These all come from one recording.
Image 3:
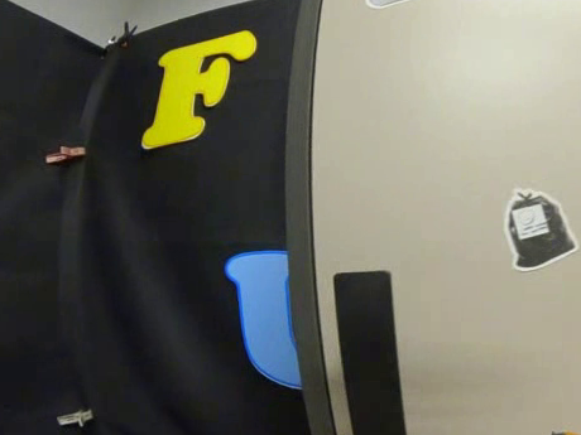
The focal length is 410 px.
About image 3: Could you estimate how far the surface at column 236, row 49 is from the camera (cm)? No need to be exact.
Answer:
Around 84 centimeters.
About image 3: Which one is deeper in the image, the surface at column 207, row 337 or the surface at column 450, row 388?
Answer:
The surface at column 207, row 337.
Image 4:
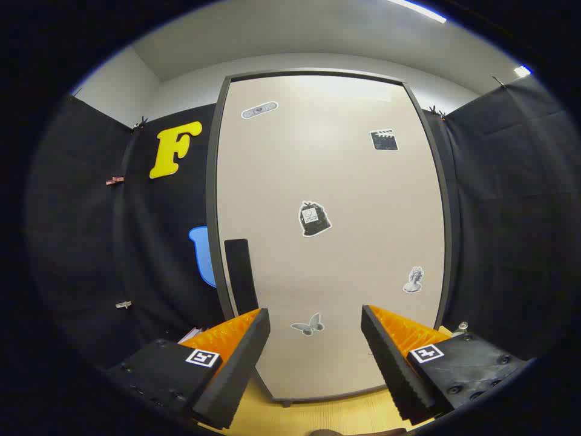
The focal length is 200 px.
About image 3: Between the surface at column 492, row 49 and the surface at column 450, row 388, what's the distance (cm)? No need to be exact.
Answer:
Around 25 centimeters.
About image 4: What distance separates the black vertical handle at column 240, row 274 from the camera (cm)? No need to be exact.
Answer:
Around 27 centimeters.
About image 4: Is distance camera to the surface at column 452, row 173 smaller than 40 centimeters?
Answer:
No.
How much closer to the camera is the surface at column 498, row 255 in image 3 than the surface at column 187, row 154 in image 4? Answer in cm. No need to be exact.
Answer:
53 centimeters.
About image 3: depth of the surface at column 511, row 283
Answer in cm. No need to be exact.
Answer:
Around 20 centimeters.
